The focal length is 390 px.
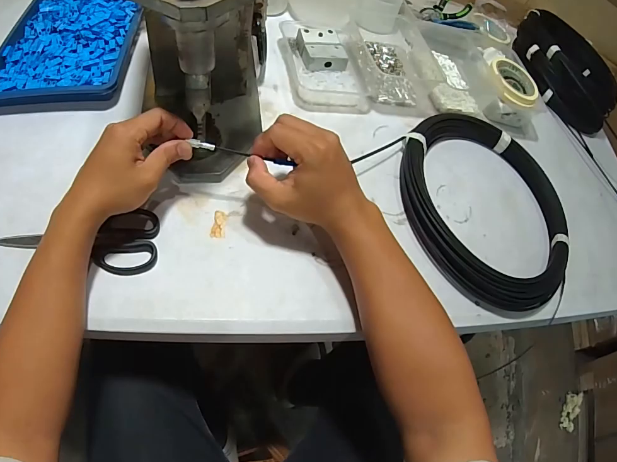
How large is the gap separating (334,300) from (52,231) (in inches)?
11.23

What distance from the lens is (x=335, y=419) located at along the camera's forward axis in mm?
524

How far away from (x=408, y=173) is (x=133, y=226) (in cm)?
33.6

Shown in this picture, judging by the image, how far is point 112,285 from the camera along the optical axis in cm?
35.1

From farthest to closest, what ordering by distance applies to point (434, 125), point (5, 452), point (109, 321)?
1. point (434, 125)
2. point (109, 321)
3. point (5, 452)

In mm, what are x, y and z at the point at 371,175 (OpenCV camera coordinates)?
(83, -72, 496)

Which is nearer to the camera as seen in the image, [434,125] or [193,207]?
[193,207]

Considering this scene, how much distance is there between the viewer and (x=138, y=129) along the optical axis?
0.321m

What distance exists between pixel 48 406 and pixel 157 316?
139 millimetres

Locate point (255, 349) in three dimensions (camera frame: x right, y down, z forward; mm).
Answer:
(-145, 339, 1069)

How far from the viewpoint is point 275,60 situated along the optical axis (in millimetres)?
563

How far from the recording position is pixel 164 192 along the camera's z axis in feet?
1.370

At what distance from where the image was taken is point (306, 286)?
39.8 centimetres

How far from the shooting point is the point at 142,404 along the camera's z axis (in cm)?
40.4

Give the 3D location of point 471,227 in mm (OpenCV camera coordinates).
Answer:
(224, -9, 496)

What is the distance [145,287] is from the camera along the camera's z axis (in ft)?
1.180

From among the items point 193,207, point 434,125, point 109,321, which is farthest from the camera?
point 434,125

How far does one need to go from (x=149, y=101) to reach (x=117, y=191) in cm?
19.9

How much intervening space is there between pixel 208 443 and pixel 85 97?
0.504m

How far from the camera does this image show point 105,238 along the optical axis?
37.3cm

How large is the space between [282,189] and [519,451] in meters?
1.346

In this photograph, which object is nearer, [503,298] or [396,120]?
[503,298]
